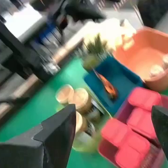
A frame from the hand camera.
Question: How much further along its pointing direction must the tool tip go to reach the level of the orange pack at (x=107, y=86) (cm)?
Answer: roughly 33.1 centimeters

